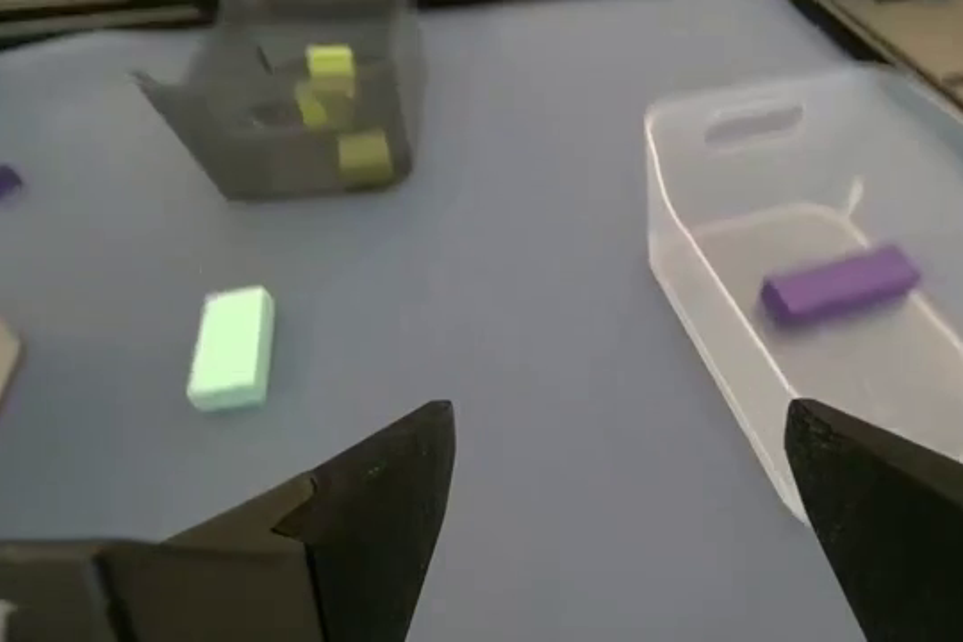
Prompt: length the purple bar at column 844, row 282 please
Give it in inches. Return JSON.
Response: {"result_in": 3.1}

Prompt: Would a ruler show the purple bar at column 844, row 282 as wider than 1.9 inches? Return JSON.
Response: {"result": false}

Prompt: What is the depth value of the light teal bar at column 230, row 348? Give it in inches. Return JSON.
Response: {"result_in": 10.3}

